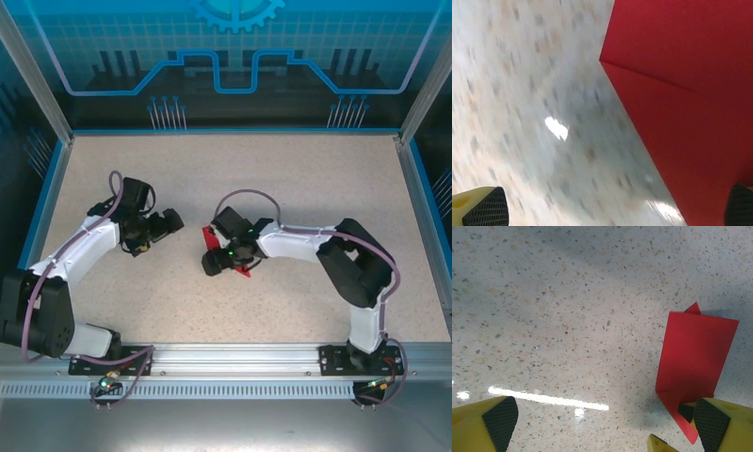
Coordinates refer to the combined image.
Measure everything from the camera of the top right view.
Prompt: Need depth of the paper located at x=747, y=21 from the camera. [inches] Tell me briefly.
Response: Depth: 3.1 inches.

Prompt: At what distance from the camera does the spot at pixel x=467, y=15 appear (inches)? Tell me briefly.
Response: Looks like 4.5 inches.

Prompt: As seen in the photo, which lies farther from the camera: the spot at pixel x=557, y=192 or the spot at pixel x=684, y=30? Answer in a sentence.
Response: The spot at pixel x=557, y=192 is further.

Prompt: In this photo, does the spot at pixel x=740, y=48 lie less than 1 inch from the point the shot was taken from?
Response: Nope.

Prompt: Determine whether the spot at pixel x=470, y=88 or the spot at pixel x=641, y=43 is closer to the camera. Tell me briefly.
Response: the spot at pixel x=641, y=43

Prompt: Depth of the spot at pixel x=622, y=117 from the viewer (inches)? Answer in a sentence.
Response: It's 4.0 inches away.

